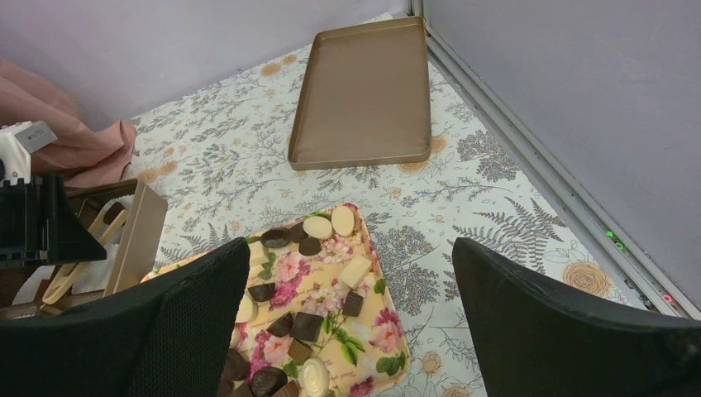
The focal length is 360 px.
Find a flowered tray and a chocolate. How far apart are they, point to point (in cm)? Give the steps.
Flowered tray: at (361, 346), depth ≈ 36.1 cm
Chocolate: at (276, 380), depth ≈ 34.9 cm
Gap across the image ≈ 8.9 cm
Depth gap = 36.1 - 34.9 = 1.2 cm
Total distance = √(gap across the image² + depth gap²) = √(8.9² + 1.2²) = 9.0 cm
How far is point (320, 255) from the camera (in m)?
0.427
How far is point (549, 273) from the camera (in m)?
0.365
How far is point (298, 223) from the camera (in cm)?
44.4
